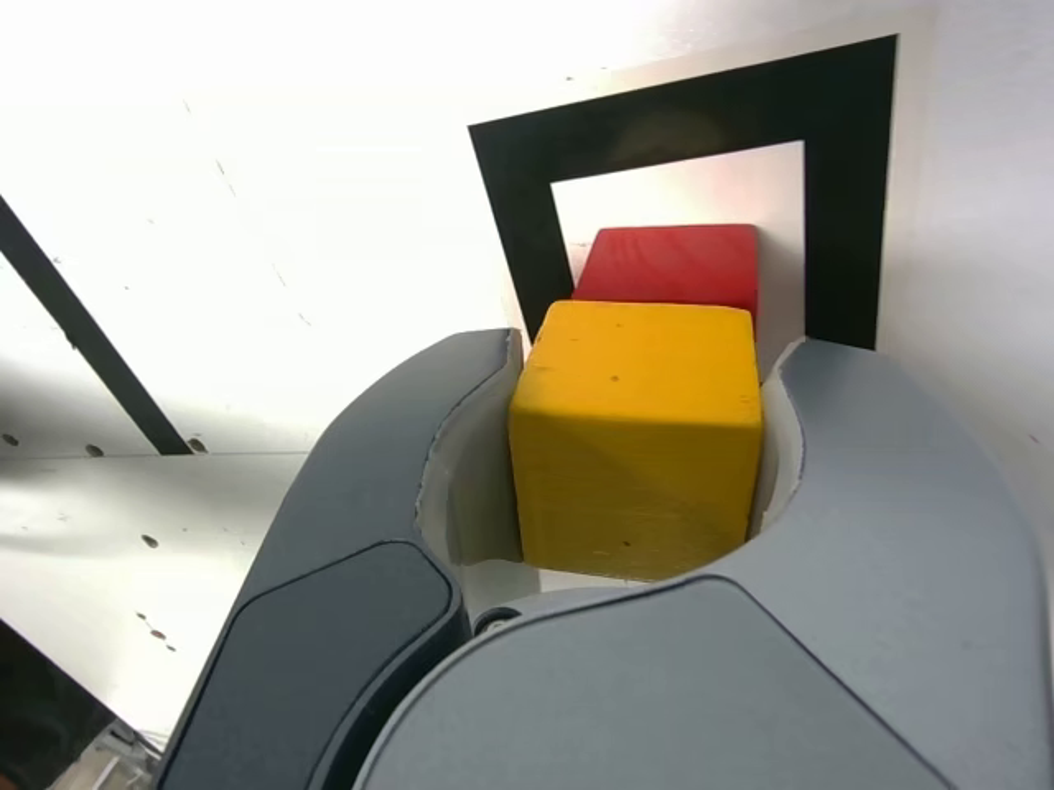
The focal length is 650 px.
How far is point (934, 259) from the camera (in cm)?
15.7
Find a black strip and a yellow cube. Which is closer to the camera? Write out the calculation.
Black strip: pixel (125, 390), depth: about 26.7 cm
Yellow cube: pixel (634, 412), depth: about 9.9 cm
Comparison: 9.9 < 26.7
Answer: yellow cube
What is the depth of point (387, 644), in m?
0.064
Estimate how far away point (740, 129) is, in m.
0.149
